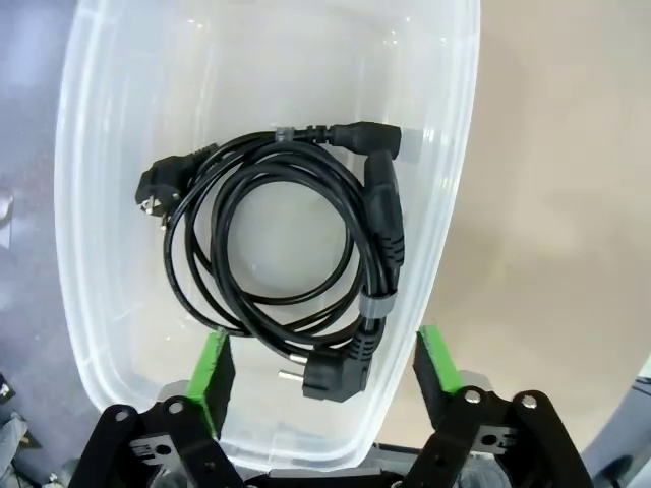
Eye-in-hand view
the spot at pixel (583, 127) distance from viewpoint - 0.249 m
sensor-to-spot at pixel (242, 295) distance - 0.260 m
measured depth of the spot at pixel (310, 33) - 0.238 m
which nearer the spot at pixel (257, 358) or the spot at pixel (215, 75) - The spot at pixel (215, 75)
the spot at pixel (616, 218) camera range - 0.270 m
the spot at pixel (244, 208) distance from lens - 0.282 m
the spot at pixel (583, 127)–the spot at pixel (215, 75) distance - 0.306 m
